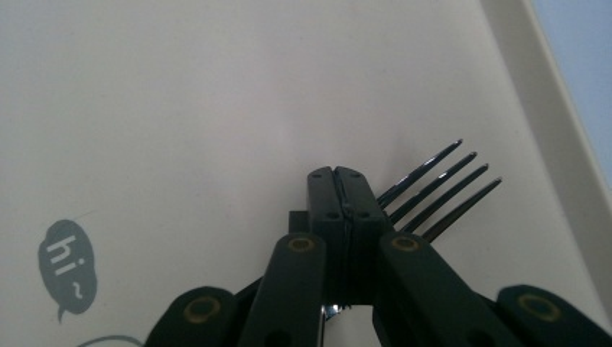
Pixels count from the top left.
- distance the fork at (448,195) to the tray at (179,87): 10.6 centimeters
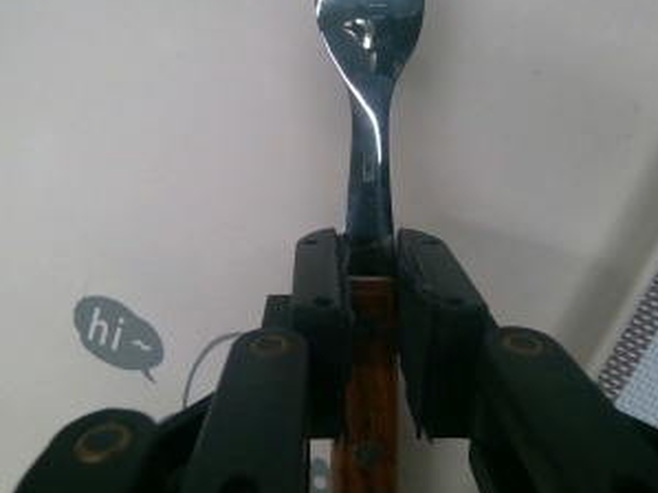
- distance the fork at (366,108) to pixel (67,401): 12.9 centimeters
